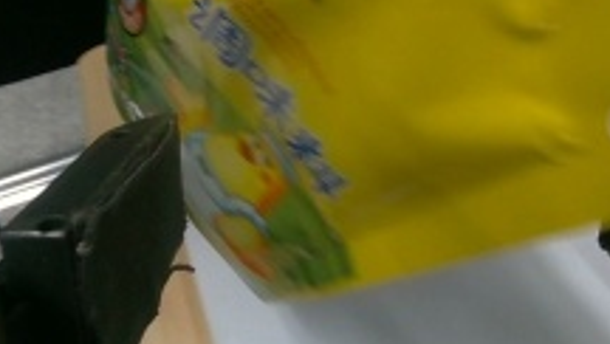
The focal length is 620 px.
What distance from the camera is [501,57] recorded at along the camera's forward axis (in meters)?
0.098

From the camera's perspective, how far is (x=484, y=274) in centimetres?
29.2

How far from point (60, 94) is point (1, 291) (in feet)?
5.512

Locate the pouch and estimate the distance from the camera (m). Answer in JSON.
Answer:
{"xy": [371, 29], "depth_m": 0.109}

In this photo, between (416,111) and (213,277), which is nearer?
(416,111)

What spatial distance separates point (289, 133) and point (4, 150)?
153.6 centimetres

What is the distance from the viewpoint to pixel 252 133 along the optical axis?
15.4cm

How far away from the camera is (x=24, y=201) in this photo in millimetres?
1363

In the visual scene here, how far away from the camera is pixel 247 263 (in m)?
0.199

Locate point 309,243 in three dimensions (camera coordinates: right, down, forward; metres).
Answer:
(0.001, 0.018, 0.157)

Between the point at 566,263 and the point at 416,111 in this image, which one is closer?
the point at 416,111

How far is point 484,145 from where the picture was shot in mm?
105

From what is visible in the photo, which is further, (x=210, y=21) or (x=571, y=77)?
(x=210, y=21)

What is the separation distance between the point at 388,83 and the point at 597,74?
0.132ft

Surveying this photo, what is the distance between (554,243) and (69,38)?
1.376 meters

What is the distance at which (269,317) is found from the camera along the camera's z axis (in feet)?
0.974

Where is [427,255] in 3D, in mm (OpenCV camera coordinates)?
(25, 17, 124)

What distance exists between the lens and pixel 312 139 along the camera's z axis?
0.135 metres
